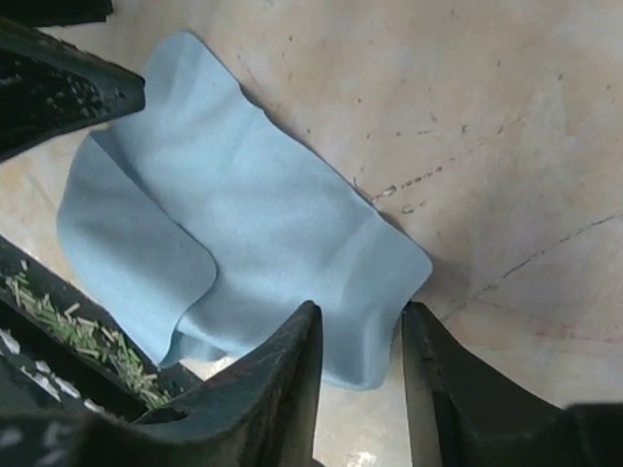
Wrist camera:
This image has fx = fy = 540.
If the gripper moves 9 centimetres in the direction it points, is it still short of the light blue cloth at (204, 221), or not?
No.
Tell me the sideways offset of the light blue cloth at (204, 221) relative to the end effector.
5.6 centimetres to the left.
